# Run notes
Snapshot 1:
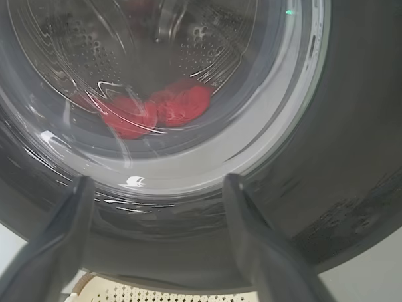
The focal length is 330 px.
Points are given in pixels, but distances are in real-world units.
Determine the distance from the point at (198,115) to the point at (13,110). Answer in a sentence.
It comes to 215 millimeters.
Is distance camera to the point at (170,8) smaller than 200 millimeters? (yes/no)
no
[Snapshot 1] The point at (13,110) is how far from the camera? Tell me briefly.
331 millimeters, roughly.
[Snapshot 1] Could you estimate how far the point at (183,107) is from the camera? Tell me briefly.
About 407 millimeters from the camera.
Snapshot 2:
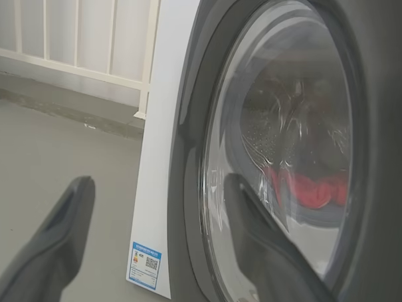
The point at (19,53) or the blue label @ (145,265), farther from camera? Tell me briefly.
Probably the point at (19,53).
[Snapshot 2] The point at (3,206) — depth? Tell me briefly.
Looks like 872 millimeters.
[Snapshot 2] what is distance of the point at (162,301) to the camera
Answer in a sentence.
I'd say 729 millimeters.
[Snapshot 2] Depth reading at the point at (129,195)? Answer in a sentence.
It's roughly 1028 millimeters from the lens.
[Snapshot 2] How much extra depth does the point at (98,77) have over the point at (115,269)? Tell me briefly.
Just about 566 millimeters.
